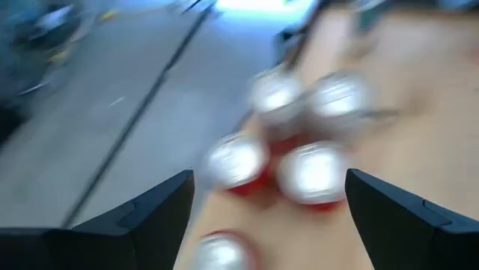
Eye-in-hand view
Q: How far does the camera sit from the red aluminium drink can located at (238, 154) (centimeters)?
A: 23.0 cm
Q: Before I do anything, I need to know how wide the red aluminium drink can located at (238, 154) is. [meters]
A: 0.057 m
